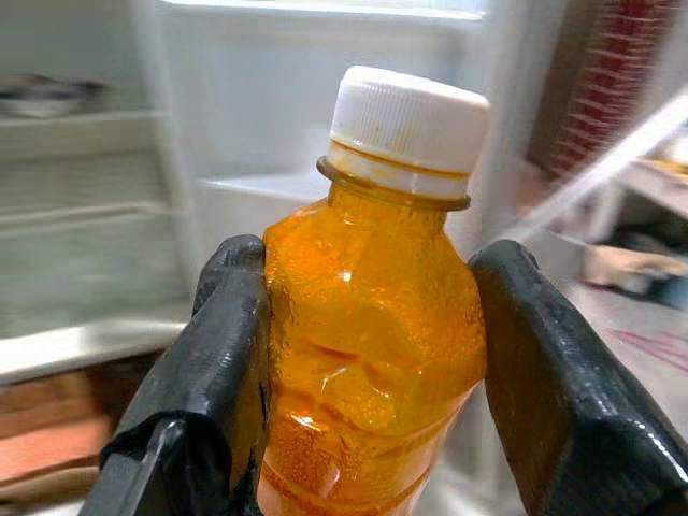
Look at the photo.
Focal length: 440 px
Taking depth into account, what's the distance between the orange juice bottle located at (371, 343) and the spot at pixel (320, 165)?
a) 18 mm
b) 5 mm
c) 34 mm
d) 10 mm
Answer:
c
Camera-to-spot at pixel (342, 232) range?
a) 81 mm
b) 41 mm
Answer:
a
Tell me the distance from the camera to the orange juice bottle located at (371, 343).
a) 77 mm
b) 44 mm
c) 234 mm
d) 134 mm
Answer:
a
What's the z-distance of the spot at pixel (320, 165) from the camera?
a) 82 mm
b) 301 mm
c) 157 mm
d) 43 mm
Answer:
a
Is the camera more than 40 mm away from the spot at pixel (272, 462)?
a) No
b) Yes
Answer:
b
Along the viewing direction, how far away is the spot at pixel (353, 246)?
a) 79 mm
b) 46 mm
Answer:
a
